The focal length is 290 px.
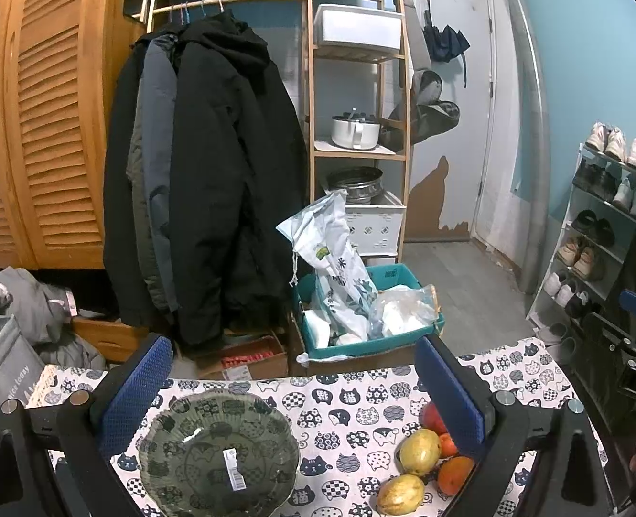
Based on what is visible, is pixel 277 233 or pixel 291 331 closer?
pixel 277 233

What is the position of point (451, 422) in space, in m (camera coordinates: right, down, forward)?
(0.045, 0.053, 0.078)

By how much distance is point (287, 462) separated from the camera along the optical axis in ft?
1.19

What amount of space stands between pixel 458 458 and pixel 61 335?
43.06 inches

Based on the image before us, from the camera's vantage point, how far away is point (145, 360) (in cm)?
8.4

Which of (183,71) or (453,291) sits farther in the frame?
(453,291)

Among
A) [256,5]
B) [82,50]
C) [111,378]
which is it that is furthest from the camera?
[256,5]

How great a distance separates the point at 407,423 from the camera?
440mm

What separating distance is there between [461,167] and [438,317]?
1.37 metres

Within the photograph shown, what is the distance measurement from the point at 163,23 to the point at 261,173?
60.9cm

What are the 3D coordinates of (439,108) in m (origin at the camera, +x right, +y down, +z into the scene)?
(0.383, -0.453, 0.760)

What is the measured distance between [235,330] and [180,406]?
1.686ft

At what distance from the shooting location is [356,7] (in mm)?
538

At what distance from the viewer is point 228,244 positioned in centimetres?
59.9

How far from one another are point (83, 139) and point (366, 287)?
0.81 metres

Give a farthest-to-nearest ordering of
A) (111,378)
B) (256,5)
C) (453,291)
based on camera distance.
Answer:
(453,291)
(256,5)
(111,378)

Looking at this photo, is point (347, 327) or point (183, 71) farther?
point (347, 327)

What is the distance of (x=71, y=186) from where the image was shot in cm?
52.9

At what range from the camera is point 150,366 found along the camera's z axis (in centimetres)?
8.7

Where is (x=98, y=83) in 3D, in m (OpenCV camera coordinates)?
(-0.478, -0.390, 0.426)

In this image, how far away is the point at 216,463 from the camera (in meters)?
0.36

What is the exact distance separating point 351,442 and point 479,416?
0.41m

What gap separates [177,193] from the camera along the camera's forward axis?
20.26 inches
